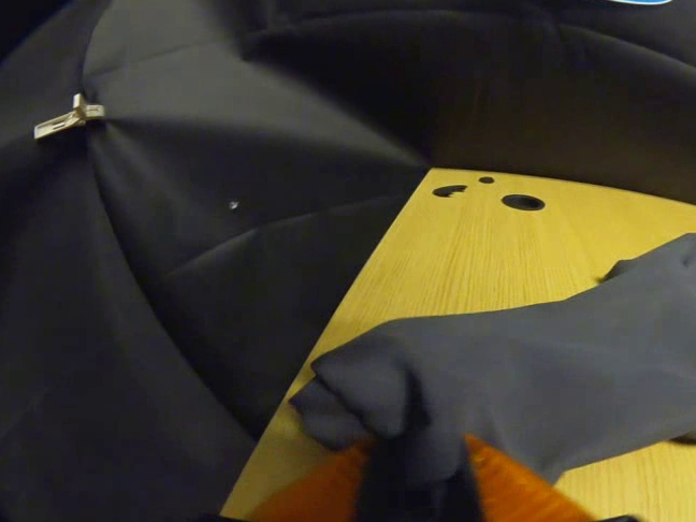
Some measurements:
From the camera, how far is the surface at (240, 70) in cm? Answer: 41.1 cm
How far apart, point to point, are the surface at (480, 320) and the surface at (357, 482) in cm? Answer: 12.0 cm
So which is further, the surface at (662, 366) or the surface at (607, 507)? Answer: The surface at (662, 366)
